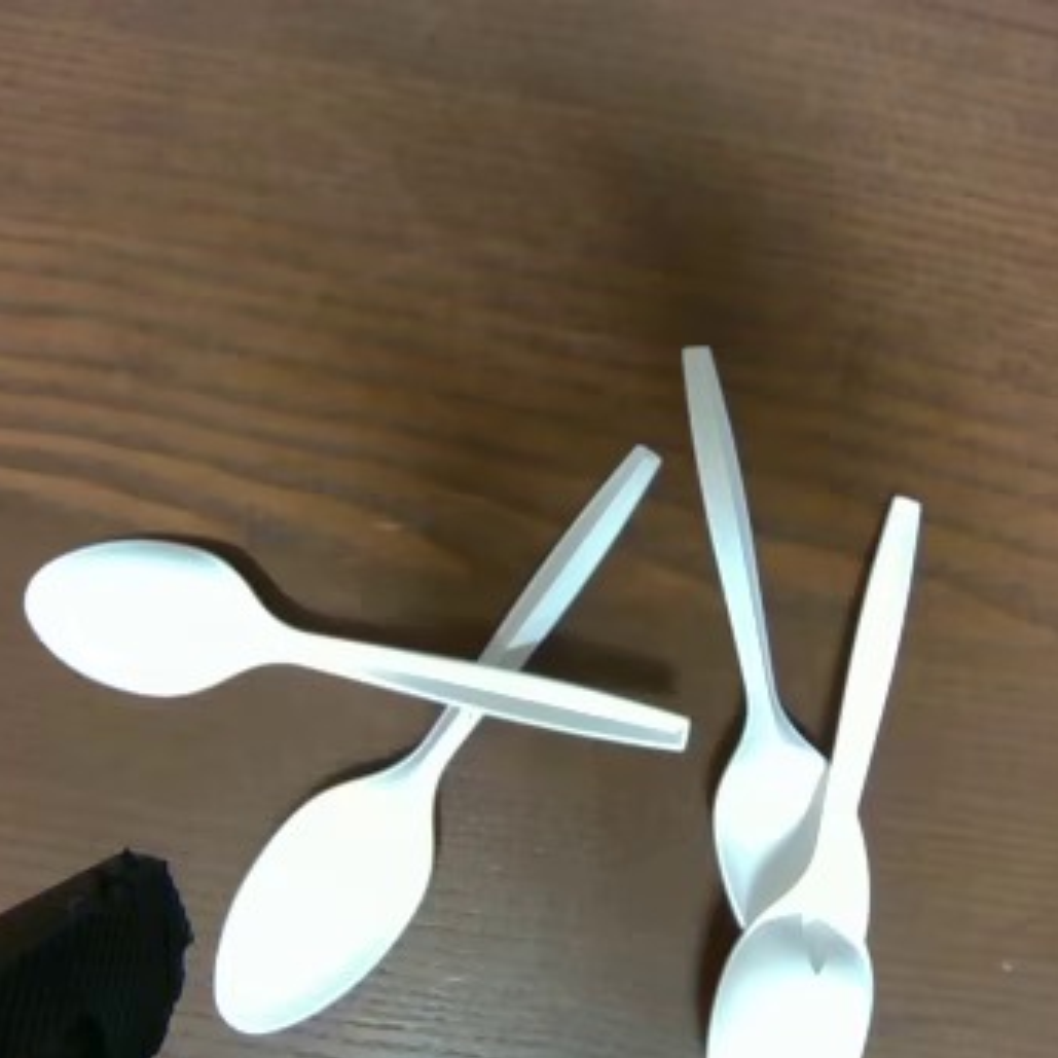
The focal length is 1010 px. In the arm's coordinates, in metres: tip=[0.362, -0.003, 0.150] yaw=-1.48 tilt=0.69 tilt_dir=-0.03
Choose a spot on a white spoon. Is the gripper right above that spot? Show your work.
White spoon: at (794, 997)
Where the gripper would land: (572, 834)
Offset right in the picture ≈ 0.049 m
Offset up in the picture ≈ -0.035 m
Picture right, in the arm's axes = (cos(yaw), sin(yaw)) = (cos(-1.48), sin(-1.48)) = (0.091, -0.996)
Picture up, in the arm's axes = (-sin(yaw), cos(yaw)) = (0.996, 0.091)
Move = offset right · picture right + offset up · picture up = 0.049 · (0.091, -0.996) + (-0.035) · (0.996, 0.091) = (-0.030, -0.052) m
Goal = tip + move = (0.362, -0.003) + (-0.030, -0.052) = (0.332, -0.055) m
Length of the move = √((-0.030)² + (-0.052)²) = 0.060 m
Lined up (within 0.02 m)? 0.060 ≥ 0.02, so no
